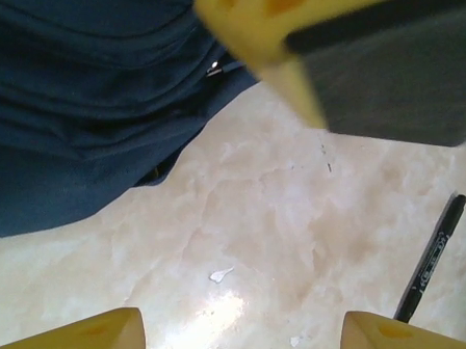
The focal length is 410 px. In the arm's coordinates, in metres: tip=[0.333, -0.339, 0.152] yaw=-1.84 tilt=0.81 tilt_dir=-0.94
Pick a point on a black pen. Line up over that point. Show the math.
Black pen: pixel (448, 222)
Spot straight below the gripper: (97, 283)
Error right in the picture ~ 0.293 m
Error up in the picture ~ 0.039 m
Picture right, in the arm's axes = (cos(yaw), sin(yaw)) = (cos(-1.84), sin(-1.84)) = (-0.266, -0.964)
Picture up, in the arm's axes = (-sin(yaw), cos(yaw)) = (0.964, -0.266)
Move = error right * picture right + error up * picture up = 0.293 * (-0.266, -0.964) + 0.039 * (0.964, -0.266) = (-0.040, -0.293) m
Target = tip + move = (0.333, -0.339) + (-0.040, -0.293) = (0.293, -0.632) m
Distance to move = sqrt((-0.040)**2 + (-0.293)**2) = 0.296 m
Already lined up (within 0.02 m)? 0.296 >= 0.02, so no
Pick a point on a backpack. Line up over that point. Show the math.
Backpack: pixel (65, 54)
Spot straight below the gripper: (97, 283)
Error right in the picture ~ -0.033 m
Error up in the picture ~ 0.086 m
Picture right, in the arm's axes = (cos(yaw), sin(yaw)) = (cos(-1.84), sin(-1.84)) = (-0.266, -0.964)
Picture up, in the arm's axes = (-sin(yaw), cos(yaw)) = (0.964, -0.266)
Move = error right * picture right + error up * picture up = -0.033 * (-0.266, -0.964) + 0.086 * (0.964, -0.266) = (0.092, 0.009) m
Target = tip + move = (0.333, -0.339) + (0.092, 0.009) = (0.425, -0.330) m
Distance to move = sqrt(0.092**2 + 0.009**2) = 0.092 m
Already lined up (within 0.02 m)? 0.092 >= 0.02, so no
